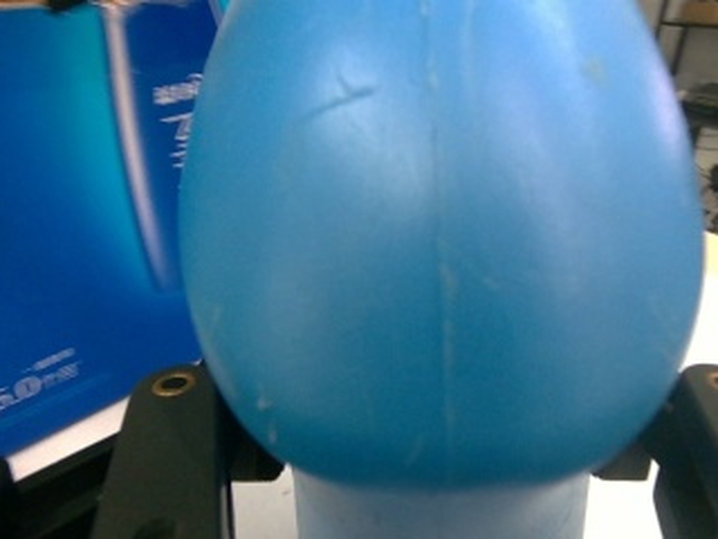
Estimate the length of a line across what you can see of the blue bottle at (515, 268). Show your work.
True span ≈ 6.6 cm
Edges: (185, 268), (701, 268)
Span in pixels = 701 − 185 = 516 px
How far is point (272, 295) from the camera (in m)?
0.057
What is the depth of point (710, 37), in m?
2.461
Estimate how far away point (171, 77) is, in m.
0.183
